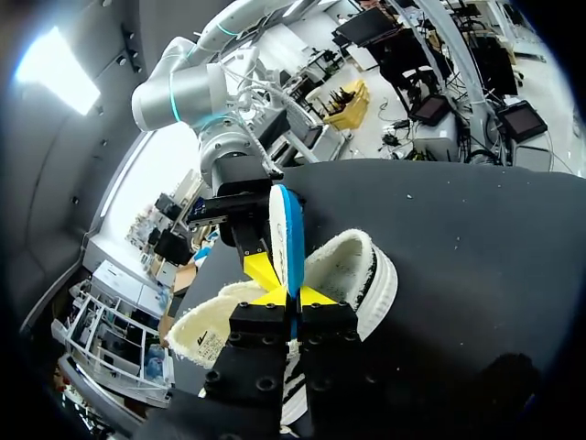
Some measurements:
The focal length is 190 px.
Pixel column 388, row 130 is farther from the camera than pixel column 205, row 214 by one hundred thirty centimetres.
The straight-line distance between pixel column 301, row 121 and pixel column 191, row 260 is one hundred sixty-nine centimetres.
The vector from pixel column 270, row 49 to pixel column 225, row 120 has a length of five hundred ninety-eight centimetres.
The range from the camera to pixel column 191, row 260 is one hundred fifty-three centimetres.
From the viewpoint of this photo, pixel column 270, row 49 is four hundred two centimetres away.
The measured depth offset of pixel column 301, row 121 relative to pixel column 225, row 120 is one hundred fifty centimetres.
